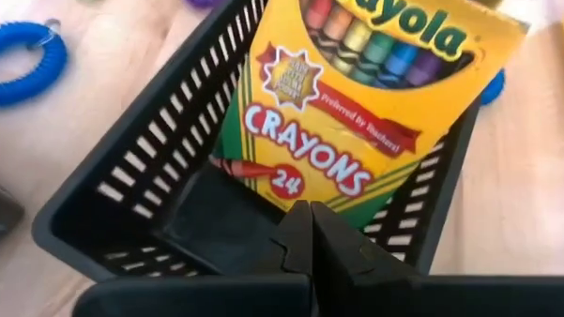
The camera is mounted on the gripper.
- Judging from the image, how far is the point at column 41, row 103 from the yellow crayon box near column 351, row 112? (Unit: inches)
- 6.4 inches.
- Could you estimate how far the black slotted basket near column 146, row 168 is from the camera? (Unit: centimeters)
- 12.3 centimeters.
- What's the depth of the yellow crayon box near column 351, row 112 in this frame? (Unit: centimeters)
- 10.8 centimeters.
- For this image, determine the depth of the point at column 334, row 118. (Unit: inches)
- 4.4 inches.
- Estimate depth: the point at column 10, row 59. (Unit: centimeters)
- 17.0 centimeters.
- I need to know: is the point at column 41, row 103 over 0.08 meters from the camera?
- Yes.
